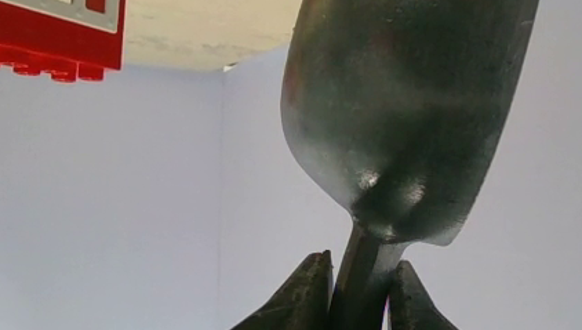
Q: The surface at column 258, row 58 and the scoop at column 418, row 18: distance? Answer in a sentence.
A: It's about 83.0 cm.
Q: The surface at column 39, row 167 and the surface at column 279, row 274: distance? Answer in a sentence.
A: It's about 40.7 cm.
Q: The surface at column 509, row 240 and the surface at column 512, row 205: distance? Answer in a sentence.
A: It's about 3.0 cm.
Q: The surface at column 480, row 17 and the surface at column 75, row 118: distance? Answer in a sentence.
A: It's about 97.0 cm.
Q: From the camera's point of view, is the surface at column 480, row 17 more than 20 cm away? Write 1 for yes and 0 for no.
A: 0
Q: Would you say the surface at column 39, row 167 is behind the scoop at column 418, row 18, depth-wise, from the camera's view? Write 1 for yes and 0 for no.
A: 1
Q: Tell me the distance between the camera and the surface at column 279, row 274. Tell me briefly.
A: Maybe 87.9 cm.
Q: Is the surface at column 512, row 205 nearer the camera than the surface at column 75, row 118 is? Write 1 for yes and 0 for no.
A: 1
